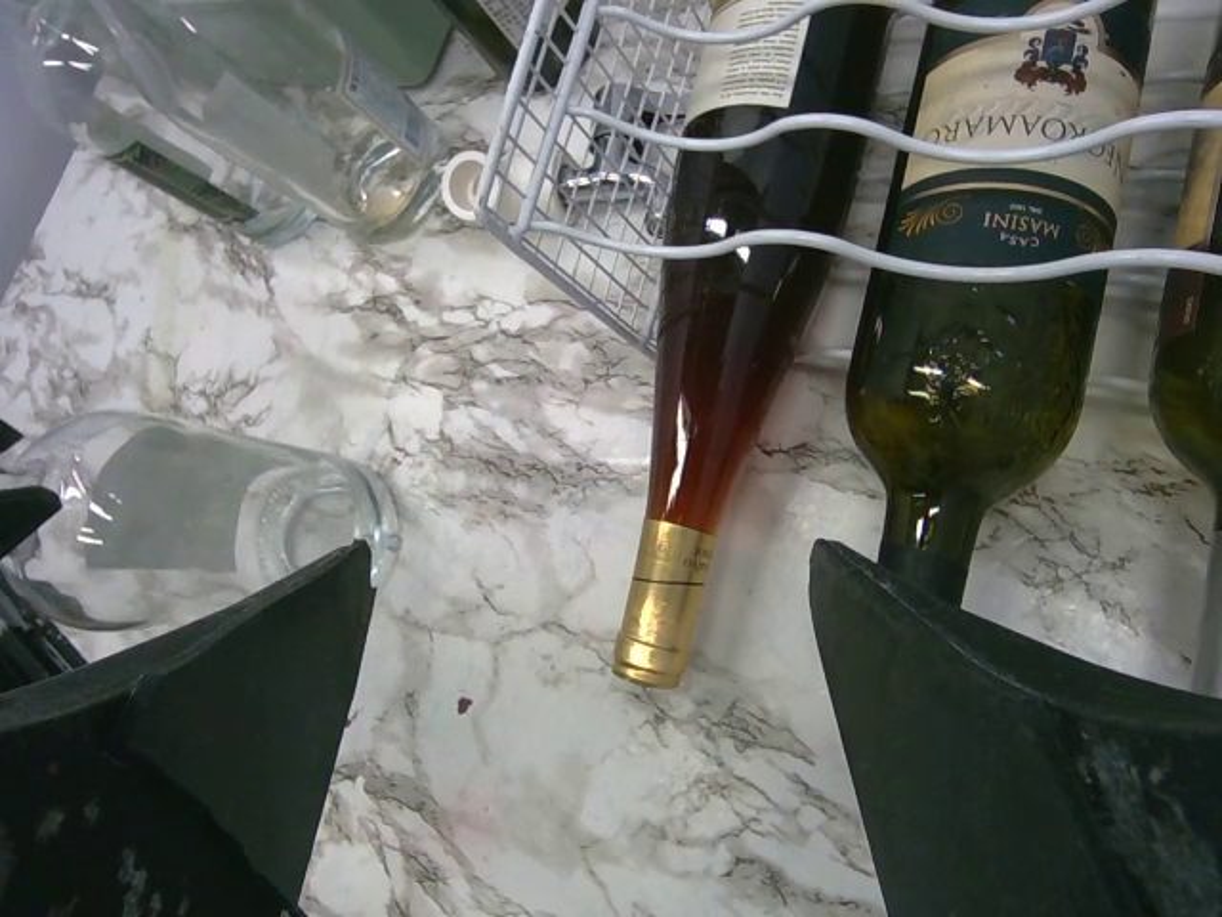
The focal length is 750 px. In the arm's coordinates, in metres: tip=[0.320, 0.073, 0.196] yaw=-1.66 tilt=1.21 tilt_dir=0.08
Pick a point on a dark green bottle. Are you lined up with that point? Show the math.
Dark green bottle: pixel (1186, 381)
Spot straight below the gripper: (797, 627)
Offset right in the picture ≈ 0.135 m
Offset up in the picture ≈ 0.060 m
Picture right, in the arm's axes = (cos(yaw), sin(yaw)) = (cos(-1.66), sin(-1.66)) = (-0.089, -0.996)
Picture up, in the arm's axes = (-sin(yaw), cos(yaw)) = (0.996, -0.089)
Move = offset right × picture right + offset up × picture up = 0.135 × (-0.089, -0.996) + 0.060 × (0.996, -0.089) = (0.048, -0.140) m
Target = tip + move = (0.320, 0.073) + (0.048, -0.140) = (0.368, -0.067) m
Length of the move = √(0.048² + (-0.140)²) = 0.148 m
Lined up (within 0.02 m)? 0.148 ≥ 0.02, so no
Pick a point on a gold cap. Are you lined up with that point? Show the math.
Gold cap: pixel (673, 554)
Spot straight below the gripper: (797, 627)
Offset right in the picture ≈ -0.033 m
Offset up in the picture ≈ 0.025 m
Picture right, in the arm's axes = (cos(yaw), sin(yaw)) = (cos(-1.66), sin(-1.66)) = (-0.089, -0.996)
Picture up, in the arm's axes = (-sin(yaw), cos(yaw)) = (0.996, -0.089)
Move = offset right × picture right + offset up × picture up = -0.033 × (-0.089, -0.996) + 0.025 × (0.996, -0.089) = (0.028, 0.031) m
Target = tip + move = (0.320, 0.073) + (0.028, 0.031) = (0.348, 0.104) m
Length of the move = √(0.028² + 0.031²) = 0.042 m
Lined up (within 0.02 m)? 0.042 ≥ 0.02, so no
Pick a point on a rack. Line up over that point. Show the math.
Rack: pixel (575, 186)
Spot straight below the gripper: (797, 627)
Offset right in the picture ≈ -0.085 m
Offset up in the picture ≈ 0.222 m
Picture right, in the arm's axes = (cos(yaw), sin(yaw)) = (cos(-1.66), sin(-1.66)) = (-0.089, -0.996)
Picture up, in the arm's axes = (-sin(yaw), cos(yaw)) = (0.996, -0.089)
Move = offset right × picture right + offset up × picture up = -0.085 × (-0.089, -0.996) + 0.222 × (0.996, -0.089) = (0.229, 0.065) m
Target = tip + move = (0.320, 0.073) + (0.229, 0.065) = (0.549, 0.138) m
Length of the move = √(0.229² + 0.065²) = 0.238 m
Lined up before moving (within 0.02 m)? 0.238 ≥ 0.02, so no
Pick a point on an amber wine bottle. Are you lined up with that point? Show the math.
Amber wine bottle: pixel (736, 310)
Spot straight below the gripper: (797, 627)
Offset right in the picture ≈ 0.003 m
Offset up in the picture ≈ 0.111 m
Picture right, in the arm's axes = (cos(yaw), sin(yaw)) = (cos(-1.66), sin(-1.66)) = (-0.089, -0.996)
Picture up, in the arm's axes = (-sin(yaw), cos(yaw)) = (0.996, -0.089)
Move = offset right × picture right + offset up × picture up = 0.003 × (-0.089, -0.996) + 0.111 × (0.996, -0.089) = (0.110, -0.013) m
Target = tip + move = (0.320, 0.073) + (0.110, -0.013) = (0.430, 0.060) m
Length of the move = √(0.110² + (-0.013)²) = 0.111 m
Lined up (within 0.02 m)? 0.111 ≥ 0.02, so no
